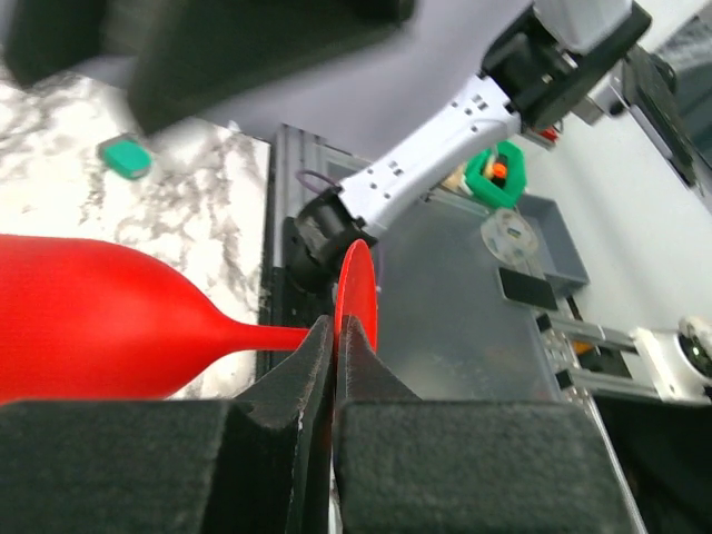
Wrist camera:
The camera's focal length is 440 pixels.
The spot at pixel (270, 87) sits 11 cm from the camera.
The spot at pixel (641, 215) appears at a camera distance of 220 cm.
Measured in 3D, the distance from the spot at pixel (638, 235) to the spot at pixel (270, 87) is 255 cm.
